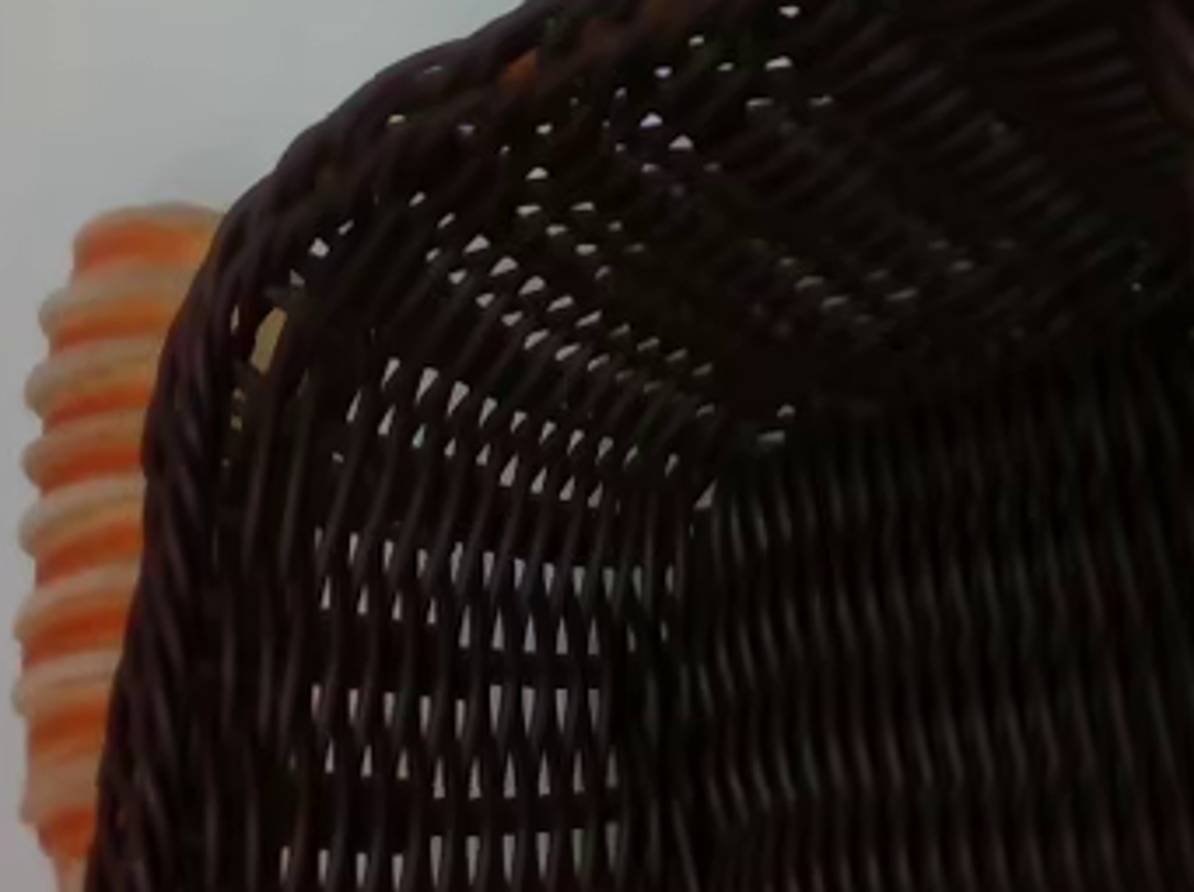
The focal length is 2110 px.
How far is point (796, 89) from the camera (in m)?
0.27
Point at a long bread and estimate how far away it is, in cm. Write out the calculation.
Position in the image: (106, 498)
Edge pixels: (21, 801), (143, 208)
Apparent size = sqrt((143 - 21)^2 + (801 - 208)^2) = 605 px
Real size ≈ 12.3 cm
Distance = focal length * real size / apparent size = 2110 * 12.3 / 605 = 42.9 cm
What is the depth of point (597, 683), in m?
0.34
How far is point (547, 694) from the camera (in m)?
0.33
